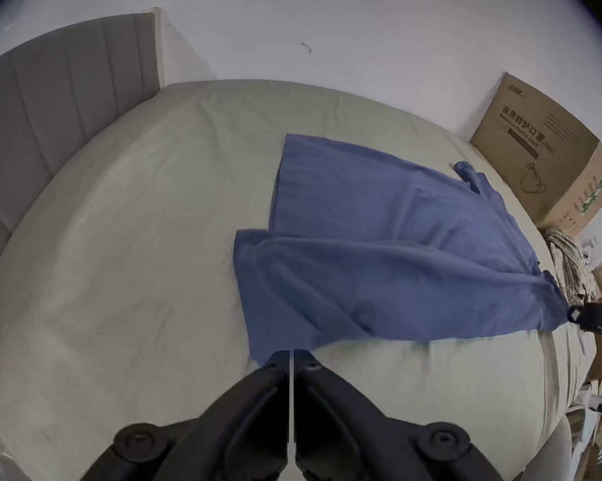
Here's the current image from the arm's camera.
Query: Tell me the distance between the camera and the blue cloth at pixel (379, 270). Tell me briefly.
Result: It's about 8.9 in away.
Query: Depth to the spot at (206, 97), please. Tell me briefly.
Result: Looks like 20.5 in.
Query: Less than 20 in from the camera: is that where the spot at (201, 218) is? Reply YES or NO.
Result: YES
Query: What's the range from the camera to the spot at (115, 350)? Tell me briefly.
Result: Estimated at 4.9 in.
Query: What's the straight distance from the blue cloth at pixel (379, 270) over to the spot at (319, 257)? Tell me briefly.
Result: Looks like 2.7 in.
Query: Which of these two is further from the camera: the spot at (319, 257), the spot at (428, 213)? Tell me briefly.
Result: That's the spot at (428, 213).
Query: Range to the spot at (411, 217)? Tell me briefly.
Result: 11.8 in from the camera.
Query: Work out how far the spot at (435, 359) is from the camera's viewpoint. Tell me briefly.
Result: 6.8 in, roughly.
